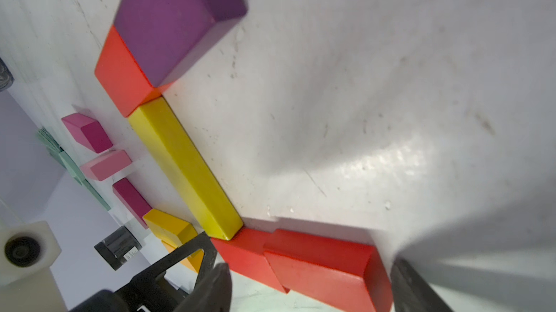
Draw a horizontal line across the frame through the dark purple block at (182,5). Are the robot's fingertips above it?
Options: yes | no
no
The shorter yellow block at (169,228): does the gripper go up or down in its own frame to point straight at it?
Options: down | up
down
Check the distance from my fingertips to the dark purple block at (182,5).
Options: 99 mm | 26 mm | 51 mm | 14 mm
99 mm
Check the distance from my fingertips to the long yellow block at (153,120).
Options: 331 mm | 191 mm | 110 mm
110 mm
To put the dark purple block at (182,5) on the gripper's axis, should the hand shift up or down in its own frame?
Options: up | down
up
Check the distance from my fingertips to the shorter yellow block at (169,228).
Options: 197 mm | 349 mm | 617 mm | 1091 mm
197 mm
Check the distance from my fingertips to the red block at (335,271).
11 mm
